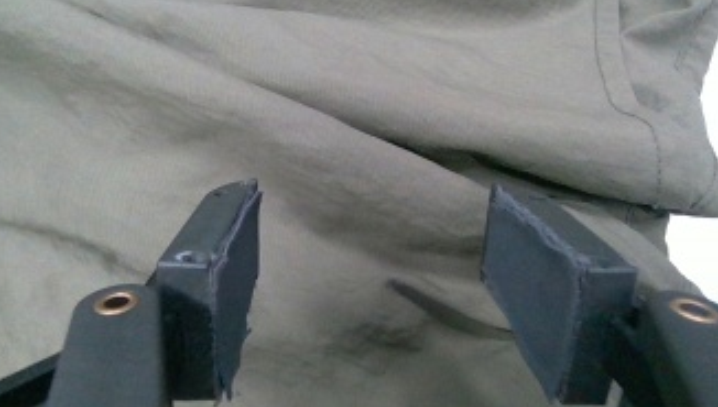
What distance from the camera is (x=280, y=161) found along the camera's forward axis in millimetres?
130

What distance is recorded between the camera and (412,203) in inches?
4.79

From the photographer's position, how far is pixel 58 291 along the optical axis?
12.0 centimetres

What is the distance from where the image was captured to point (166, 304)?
0.222ft

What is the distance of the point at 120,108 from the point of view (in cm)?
14.8

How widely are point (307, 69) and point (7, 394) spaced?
0.108 m

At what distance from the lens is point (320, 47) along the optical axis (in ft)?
0.493

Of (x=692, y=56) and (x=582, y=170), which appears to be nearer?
(x=582, y=170)

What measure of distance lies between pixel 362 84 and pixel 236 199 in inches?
2.50

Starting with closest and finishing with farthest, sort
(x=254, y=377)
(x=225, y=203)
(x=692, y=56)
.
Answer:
1. (x=225, y=203)
2. (x=254, y=377)
3. (x=692, y=56)

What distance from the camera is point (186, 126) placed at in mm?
140

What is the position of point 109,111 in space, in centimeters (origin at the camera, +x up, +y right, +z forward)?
(3.0, -8.2, 15.0)

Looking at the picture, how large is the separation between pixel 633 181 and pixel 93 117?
0.165 m

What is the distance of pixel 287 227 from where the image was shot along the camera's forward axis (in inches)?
5.25

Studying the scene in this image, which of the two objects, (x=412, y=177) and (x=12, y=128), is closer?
(x=412, y=177)

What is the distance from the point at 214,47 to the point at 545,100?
0.108m

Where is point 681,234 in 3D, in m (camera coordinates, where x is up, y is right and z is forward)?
(-0.009, 0.091, 0.143)

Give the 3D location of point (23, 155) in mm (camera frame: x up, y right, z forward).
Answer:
(16, -111, 149)

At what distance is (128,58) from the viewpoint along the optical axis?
144mm

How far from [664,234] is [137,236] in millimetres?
144

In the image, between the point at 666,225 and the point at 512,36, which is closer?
the point at 666,225

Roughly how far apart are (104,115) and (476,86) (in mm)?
121

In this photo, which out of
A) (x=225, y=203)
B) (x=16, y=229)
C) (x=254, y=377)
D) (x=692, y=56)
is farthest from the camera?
(x=692, y=56)
